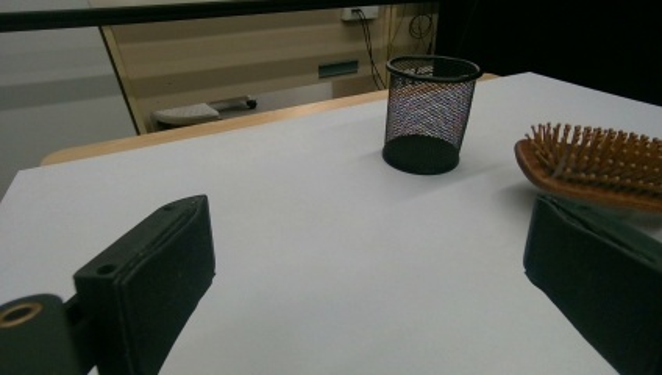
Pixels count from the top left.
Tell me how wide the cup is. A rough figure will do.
My estimate is 3in.
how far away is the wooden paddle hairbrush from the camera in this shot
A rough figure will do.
It's roughly 10in from the lens.
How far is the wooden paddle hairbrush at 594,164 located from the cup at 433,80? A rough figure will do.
Just about 5in.
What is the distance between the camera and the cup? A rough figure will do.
It's about 11in away.
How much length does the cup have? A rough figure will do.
It's 5in long.
